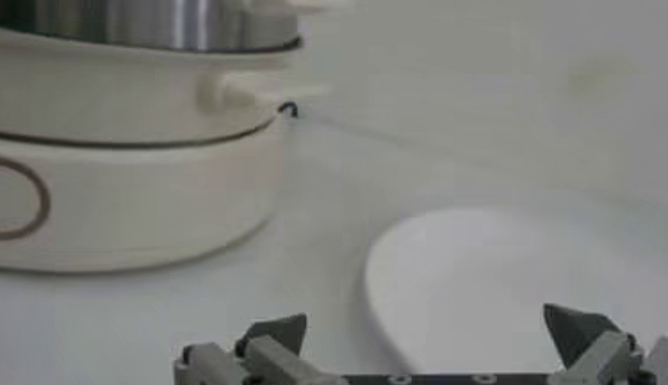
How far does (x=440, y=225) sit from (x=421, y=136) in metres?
0.283

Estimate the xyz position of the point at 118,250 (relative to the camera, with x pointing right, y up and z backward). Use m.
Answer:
(-0.133, -0.036, -0.384)

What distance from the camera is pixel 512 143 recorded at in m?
0.719

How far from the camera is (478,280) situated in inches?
17.67

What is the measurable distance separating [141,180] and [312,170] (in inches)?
11.21

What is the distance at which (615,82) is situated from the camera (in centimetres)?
65.8

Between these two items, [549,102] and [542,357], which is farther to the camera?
[549,102]

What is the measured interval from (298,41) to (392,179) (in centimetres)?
25.0

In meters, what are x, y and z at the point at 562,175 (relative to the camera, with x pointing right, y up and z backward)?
(0.287, 0.021, -0.711)

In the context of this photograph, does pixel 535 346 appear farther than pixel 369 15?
No

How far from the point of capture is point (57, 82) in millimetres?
330

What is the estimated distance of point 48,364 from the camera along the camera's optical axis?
0.321 meters

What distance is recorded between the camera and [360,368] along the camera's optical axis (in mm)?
347

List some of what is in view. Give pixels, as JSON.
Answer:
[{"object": "plate", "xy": [542, 293]}]

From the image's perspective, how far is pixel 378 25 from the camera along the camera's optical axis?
73.2 centimetres

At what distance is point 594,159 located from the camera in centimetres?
69.3

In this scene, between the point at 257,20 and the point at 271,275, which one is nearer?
the point at 257,20

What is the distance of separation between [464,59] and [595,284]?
34.4 centimetres
